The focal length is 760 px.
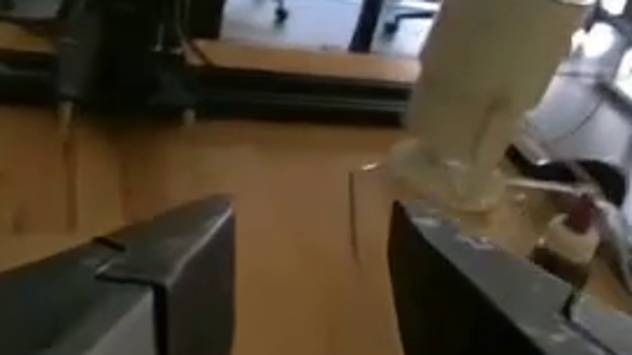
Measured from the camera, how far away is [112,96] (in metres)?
0.64

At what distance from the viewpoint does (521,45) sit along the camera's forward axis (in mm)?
562

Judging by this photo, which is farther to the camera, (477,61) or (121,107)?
(121,107)

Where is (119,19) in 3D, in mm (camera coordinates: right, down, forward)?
(-169, -136, 626)

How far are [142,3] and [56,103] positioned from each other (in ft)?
0.38

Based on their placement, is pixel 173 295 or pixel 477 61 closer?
pixel 173 295

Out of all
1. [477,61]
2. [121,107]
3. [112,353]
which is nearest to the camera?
[112,353]

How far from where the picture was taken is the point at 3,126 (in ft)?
1.94

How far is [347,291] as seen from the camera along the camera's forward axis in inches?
20.39

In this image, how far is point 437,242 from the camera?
3.59 inches

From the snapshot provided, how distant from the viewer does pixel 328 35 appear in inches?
127.70

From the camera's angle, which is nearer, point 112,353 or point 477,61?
point 112,353

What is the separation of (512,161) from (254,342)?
373 mm

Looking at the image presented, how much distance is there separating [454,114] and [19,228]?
1.101 feet

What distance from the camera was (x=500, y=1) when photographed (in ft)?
1.80

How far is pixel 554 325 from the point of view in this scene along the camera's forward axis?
0.234 ft

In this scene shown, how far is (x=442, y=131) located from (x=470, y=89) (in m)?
0.04

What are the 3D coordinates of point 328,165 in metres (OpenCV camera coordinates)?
(0.010, -0.012, 0.657)

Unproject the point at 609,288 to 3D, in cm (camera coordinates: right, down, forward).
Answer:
(21.9, 8.2, 59.9)

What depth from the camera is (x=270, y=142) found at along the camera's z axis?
0.67 meters

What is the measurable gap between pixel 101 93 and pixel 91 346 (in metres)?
0.61

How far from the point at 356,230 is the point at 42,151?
25.0cm

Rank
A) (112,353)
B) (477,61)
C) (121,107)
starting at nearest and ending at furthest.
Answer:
(112,353), (477,61), (121,107)
